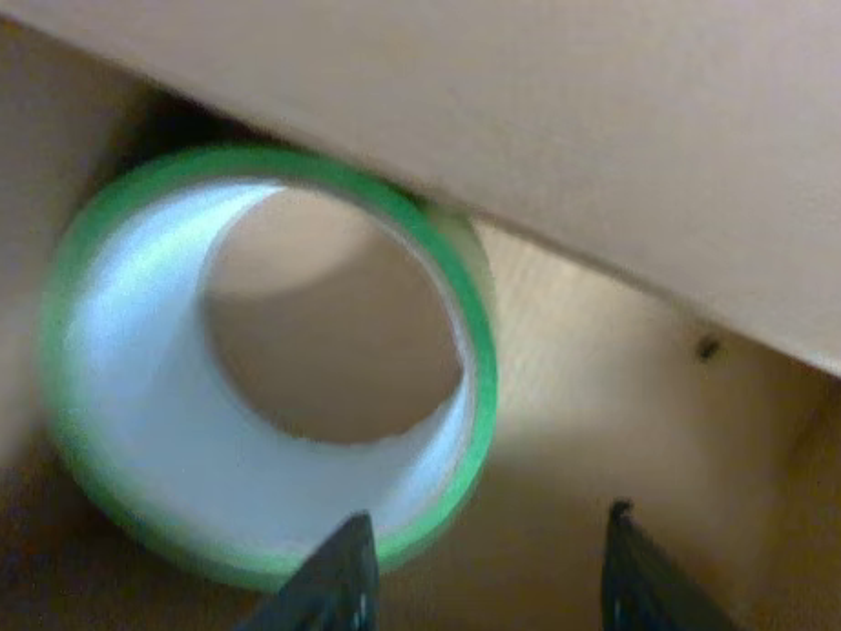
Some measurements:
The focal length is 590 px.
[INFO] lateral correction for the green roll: left: 7 cm
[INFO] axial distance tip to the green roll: 5 cm
